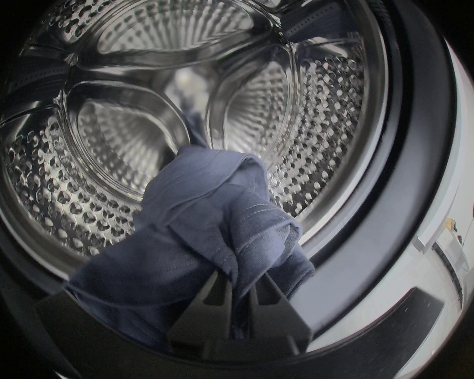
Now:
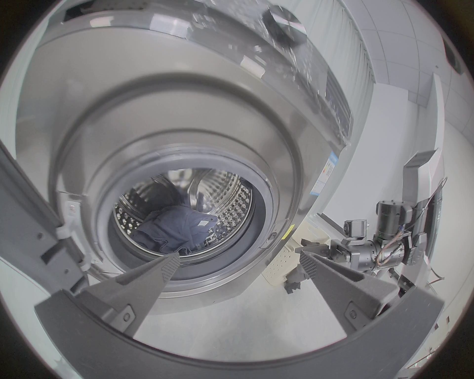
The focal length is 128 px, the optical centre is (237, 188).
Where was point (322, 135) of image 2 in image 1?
out of view
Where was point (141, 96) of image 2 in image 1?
out of view
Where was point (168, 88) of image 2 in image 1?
out of view
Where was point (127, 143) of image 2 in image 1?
out of view
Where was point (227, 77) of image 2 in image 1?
out of view
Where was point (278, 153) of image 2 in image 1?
out of view
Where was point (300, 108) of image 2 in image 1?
out of view
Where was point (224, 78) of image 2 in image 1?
out of view
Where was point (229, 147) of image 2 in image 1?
out of view
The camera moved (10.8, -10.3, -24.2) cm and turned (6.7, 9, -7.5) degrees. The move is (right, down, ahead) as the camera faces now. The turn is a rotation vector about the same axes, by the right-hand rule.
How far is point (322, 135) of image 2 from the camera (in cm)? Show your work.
Same point in image 1: out of view, so can't triangulate
Estimated depth ≈ 19.5 cm
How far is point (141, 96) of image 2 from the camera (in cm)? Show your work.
Same point in image 1: out of view, so can't triangulate
Estimated depth ≈ 8.2 cm
